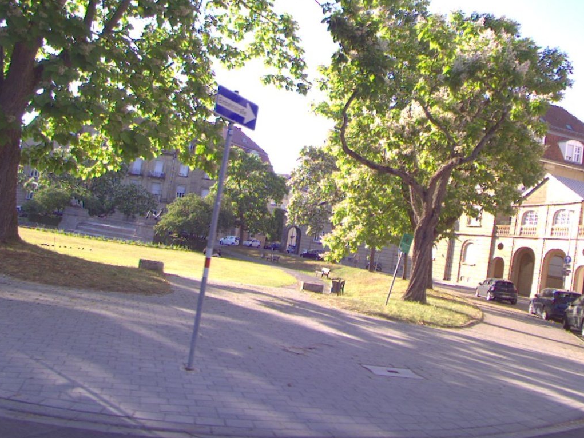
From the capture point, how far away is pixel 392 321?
42.1 ft

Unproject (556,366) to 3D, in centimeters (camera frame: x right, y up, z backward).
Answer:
(494, -264, -1035)

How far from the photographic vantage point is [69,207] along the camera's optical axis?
3124 inches

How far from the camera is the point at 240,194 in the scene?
69606mm

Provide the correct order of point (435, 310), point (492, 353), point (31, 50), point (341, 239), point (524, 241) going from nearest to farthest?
1. point (492, 353)
2. point (31, 50)
3. point (435, 310)
4. point (341, 239)
5. point (524, 241)

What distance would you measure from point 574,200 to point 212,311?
149 feet

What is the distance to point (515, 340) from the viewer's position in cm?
1329

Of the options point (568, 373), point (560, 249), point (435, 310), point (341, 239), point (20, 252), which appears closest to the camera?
point (568, 373)

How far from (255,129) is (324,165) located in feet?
152

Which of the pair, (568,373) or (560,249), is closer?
(568,373)

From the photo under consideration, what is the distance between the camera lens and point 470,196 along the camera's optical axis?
26228 millimetres

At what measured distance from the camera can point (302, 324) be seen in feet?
33.5

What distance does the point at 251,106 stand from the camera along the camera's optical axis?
6285mm

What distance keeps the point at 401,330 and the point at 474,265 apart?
5254 cm

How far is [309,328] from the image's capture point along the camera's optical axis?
32.4ft

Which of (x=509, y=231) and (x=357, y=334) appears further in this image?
(x=509, y=231)

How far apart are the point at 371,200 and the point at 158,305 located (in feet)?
54.7

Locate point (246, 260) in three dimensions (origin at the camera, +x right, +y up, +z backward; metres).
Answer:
(-4.43, -3.94, -55.44)

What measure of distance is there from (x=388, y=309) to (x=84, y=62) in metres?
8.89

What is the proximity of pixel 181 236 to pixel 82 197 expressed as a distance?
18.3 m

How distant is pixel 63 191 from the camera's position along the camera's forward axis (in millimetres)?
75696

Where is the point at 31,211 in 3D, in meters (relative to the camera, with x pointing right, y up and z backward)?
(-34.42, 0.96, -75.56)

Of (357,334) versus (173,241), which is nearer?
(357,334)
